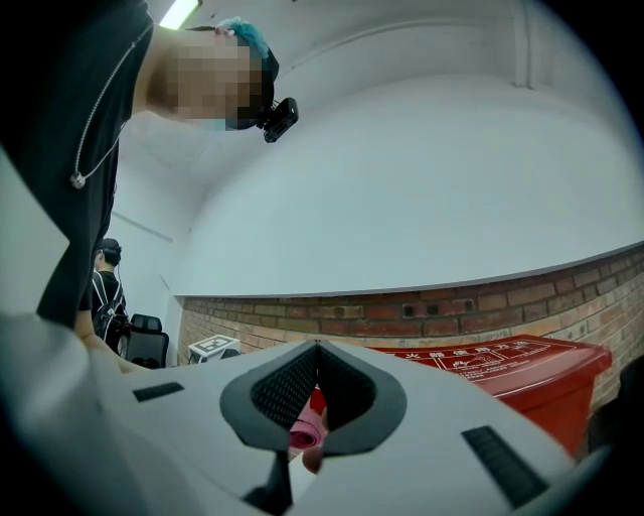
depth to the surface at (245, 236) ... 77.9 centimeters.
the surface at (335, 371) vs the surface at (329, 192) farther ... The surface at (329, 192).
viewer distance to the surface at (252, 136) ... 146.4 centimeters.
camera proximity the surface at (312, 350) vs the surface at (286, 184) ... The surface at (312, 350).
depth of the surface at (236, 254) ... 76.6 centimeters.
